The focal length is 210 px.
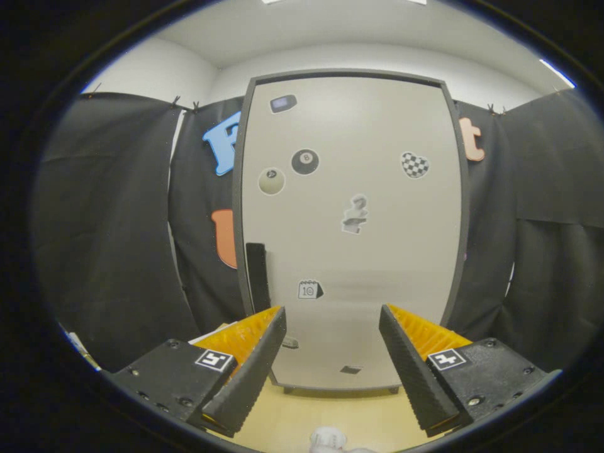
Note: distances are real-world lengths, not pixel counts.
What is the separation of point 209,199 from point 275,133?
884 mm

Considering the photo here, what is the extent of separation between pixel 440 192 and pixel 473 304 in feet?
2.61

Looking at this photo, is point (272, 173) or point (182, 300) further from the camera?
point (182, 300)

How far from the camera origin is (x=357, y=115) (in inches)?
7.52

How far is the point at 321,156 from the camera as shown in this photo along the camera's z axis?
0.670 feet

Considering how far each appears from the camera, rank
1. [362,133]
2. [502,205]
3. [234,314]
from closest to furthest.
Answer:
[362,133] → [502,205] → [234,314]

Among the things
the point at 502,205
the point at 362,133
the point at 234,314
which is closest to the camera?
the point at 362,133

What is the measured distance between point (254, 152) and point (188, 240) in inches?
37.84

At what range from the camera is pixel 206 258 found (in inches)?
38.17

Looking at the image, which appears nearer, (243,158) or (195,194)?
(243,158)

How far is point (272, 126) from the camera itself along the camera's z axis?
0.21 metres

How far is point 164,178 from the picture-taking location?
89.2cm

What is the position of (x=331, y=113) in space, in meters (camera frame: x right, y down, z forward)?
(0.029, -0.145, 0.197)

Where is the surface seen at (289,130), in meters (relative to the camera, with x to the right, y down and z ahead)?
(-0.017, -0.123, 0.208)

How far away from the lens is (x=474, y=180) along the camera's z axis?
0.53 metres

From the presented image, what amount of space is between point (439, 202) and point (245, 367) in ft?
0.75

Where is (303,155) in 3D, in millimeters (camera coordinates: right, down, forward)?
(0, -86, 208)

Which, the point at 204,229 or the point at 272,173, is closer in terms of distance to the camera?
the point at 272,173

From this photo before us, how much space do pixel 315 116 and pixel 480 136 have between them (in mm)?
750

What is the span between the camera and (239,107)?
2.958 ft

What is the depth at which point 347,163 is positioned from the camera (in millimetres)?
199

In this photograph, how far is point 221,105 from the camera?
95.5 centimetres

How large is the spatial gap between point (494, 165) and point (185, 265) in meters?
1.55
